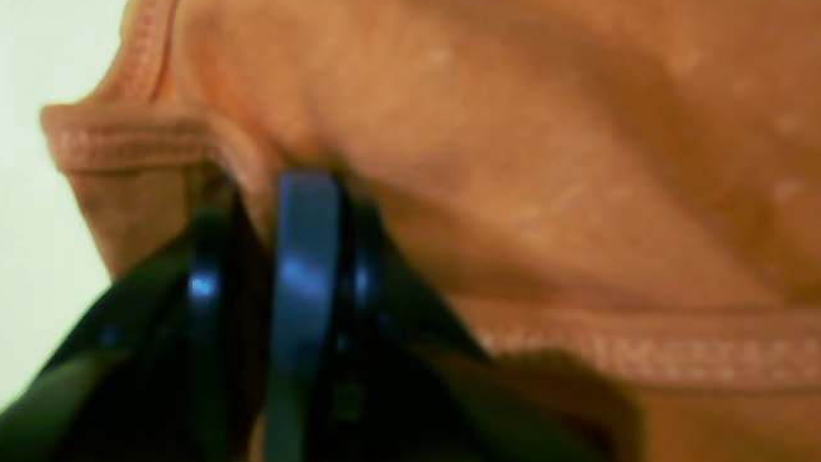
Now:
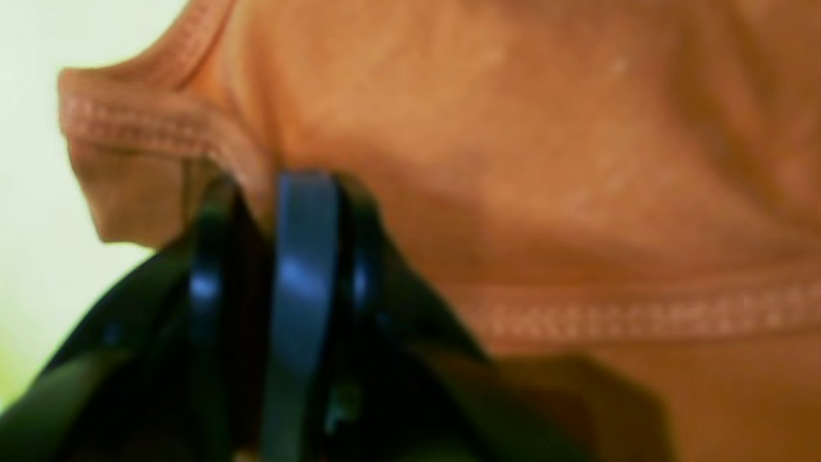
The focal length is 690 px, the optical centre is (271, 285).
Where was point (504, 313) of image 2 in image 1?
hidden
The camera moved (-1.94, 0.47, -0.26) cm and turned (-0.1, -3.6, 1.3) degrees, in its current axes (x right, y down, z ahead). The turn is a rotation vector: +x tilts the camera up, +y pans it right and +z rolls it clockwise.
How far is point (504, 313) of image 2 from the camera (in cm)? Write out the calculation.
Match in image 1: hidden, so can't triangulate
Estimated depth ≈ 12.1 cm
